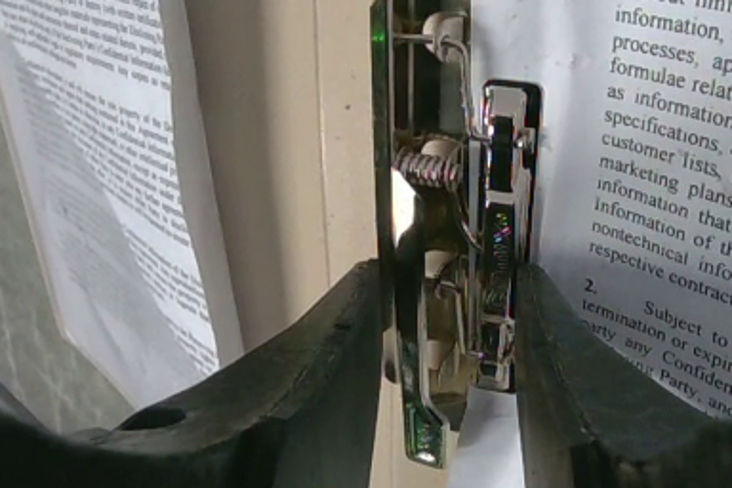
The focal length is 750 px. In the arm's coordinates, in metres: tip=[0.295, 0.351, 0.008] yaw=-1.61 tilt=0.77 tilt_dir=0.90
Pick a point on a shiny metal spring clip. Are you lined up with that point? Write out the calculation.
Shiny metal spring clip: at (454, 223)
Spot straight below the gripper: (451, 283)
Offset right in the image ≈ 0.007 m
Offset up in the image ≈ 0.019 m
Image right, in the arm's axes = (cos(yaw), sin(yaw)) = (cos(-1.61), sin(-1.61)) = (-0.039, -0.999)
Image up, in the arm's axes = (-sin(yaw), cos(yaw)) = (0.999, -0.039)
Move = offset right × image right + offset up × image up = 0.007 × (-0.039, -0.999) + 0.019 × (0.999, -0.039) = (0.019, -0.008) m
New position = tip + move = (0.295, 0.351) + (0.019, -0.008) = (0.314, 0.343) m
Length of the move = √(0.019² + (-0.008)²) = 0.021 m
Lined up (within 0.02 m)? 0.021 ≥ 0.02, so no
